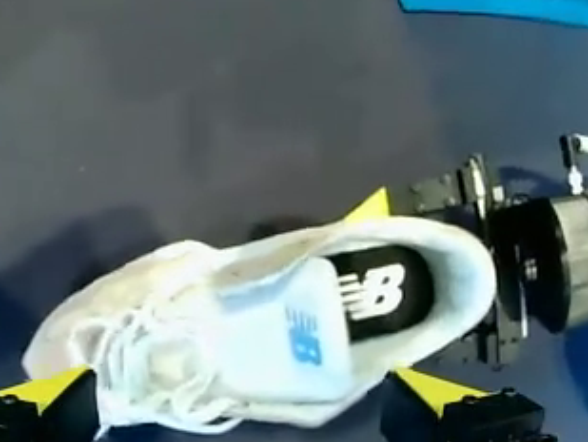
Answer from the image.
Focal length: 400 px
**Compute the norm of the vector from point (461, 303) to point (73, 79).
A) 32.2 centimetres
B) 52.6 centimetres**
A

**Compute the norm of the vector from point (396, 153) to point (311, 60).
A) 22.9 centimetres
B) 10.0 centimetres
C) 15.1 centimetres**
B

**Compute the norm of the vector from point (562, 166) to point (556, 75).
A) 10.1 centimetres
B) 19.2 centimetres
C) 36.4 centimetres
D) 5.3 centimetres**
A

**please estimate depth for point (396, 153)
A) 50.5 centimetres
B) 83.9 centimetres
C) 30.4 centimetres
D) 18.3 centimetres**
C

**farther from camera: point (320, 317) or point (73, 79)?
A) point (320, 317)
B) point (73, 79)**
B

